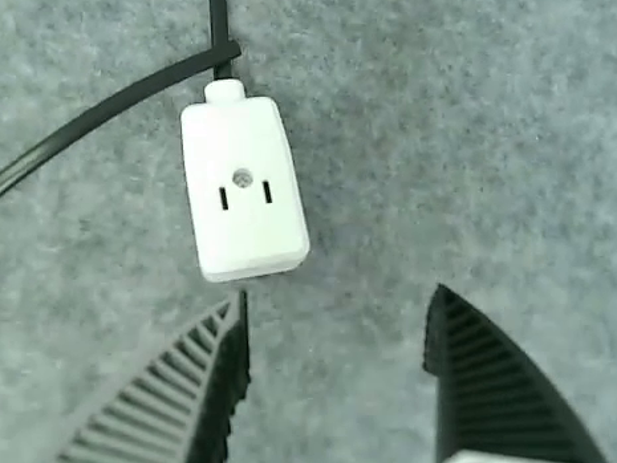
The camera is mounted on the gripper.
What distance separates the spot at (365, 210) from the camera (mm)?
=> 191 mm
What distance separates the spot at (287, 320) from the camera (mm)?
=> 187 mm
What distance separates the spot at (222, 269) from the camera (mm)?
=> 158 mm
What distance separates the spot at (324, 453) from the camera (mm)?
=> 192 mm
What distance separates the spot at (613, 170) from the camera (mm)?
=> 210 mm
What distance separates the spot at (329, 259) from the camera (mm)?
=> 189 mm
